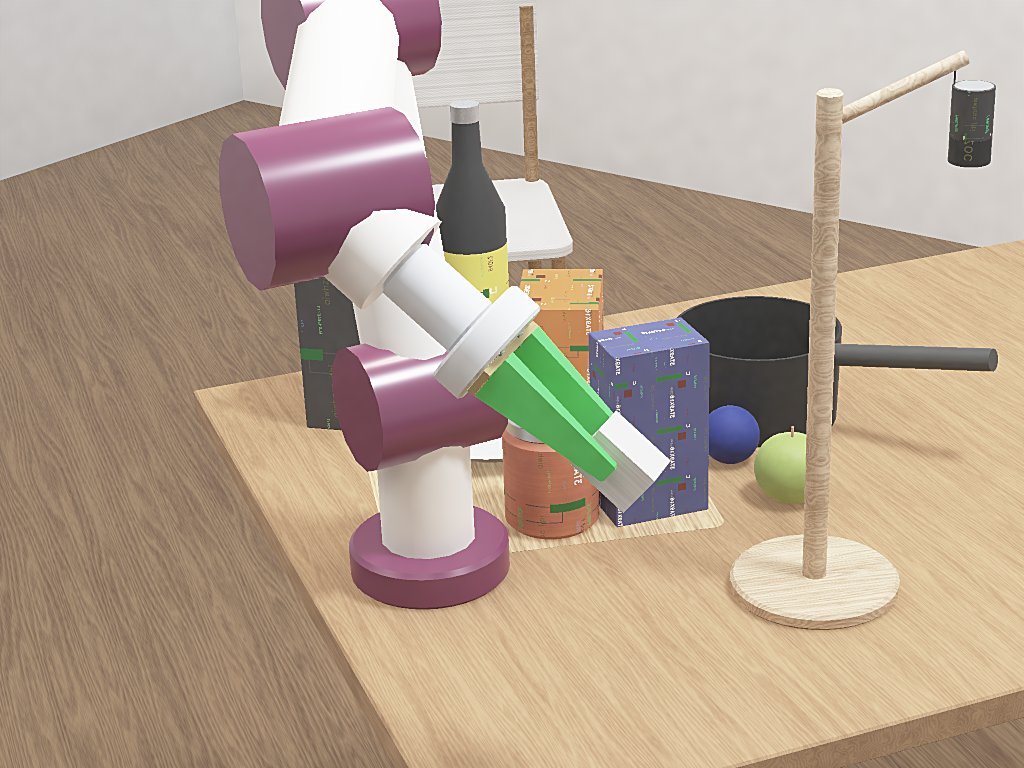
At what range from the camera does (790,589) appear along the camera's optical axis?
5.233ft

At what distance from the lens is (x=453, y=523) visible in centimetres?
161.8

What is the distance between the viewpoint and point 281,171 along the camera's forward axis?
4.065ft

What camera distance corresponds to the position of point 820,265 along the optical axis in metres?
1.49

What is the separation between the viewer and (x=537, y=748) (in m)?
1.42

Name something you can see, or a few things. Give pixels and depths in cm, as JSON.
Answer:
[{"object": "box", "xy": [661, 407], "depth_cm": 169.9}, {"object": "ball", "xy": [732, 434], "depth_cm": 180.9}]

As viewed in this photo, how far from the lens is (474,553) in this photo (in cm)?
162.8

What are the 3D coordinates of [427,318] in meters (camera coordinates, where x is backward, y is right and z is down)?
(-1.284, -0.057, -0.044)

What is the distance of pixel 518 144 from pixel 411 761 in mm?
4274

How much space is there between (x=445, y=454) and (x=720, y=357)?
0.37 m

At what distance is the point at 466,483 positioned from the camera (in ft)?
5.31

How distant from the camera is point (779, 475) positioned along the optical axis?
1731 millimetres

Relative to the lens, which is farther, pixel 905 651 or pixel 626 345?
pixel 626 345

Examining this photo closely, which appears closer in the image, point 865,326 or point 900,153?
point 865,326

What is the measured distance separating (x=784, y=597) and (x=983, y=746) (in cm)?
137.2

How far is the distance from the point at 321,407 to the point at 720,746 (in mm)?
675

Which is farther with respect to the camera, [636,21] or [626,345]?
[636,21]

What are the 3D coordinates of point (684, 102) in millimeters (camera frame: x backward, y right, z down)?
(-5150, 469, -766)
